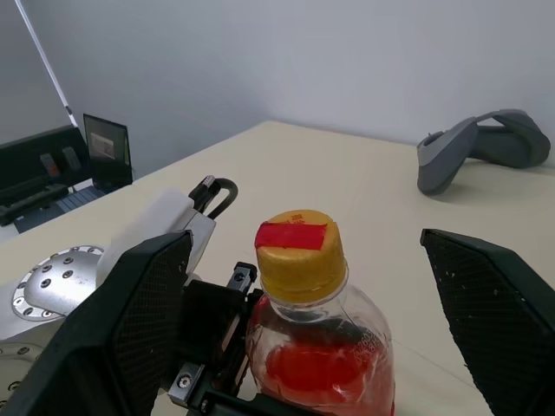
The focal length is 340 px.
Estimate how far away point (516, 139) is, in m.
0.464
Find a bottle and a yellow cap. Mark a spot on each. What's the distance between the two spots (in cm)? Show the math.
Bottle: pixel (321, 351), depth ≈ 12.4 cm
Yellow cap: pixel (296, 275), depth ≈ 10.7 cm
Offset in the image plane ≈ 3.3 cm
Depth offset = 12.4 − 10.7 = 1.7 cm
Straight-line distance = √(offset in the image plane² + depth offset²) = √(3.3² + 1.7²) = 3.7 cm
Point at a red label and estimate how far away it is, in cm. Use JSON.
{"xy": [274, 234], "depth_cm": 11.5}
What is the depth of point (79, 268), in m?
0.192
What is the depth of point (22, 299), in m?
0.185
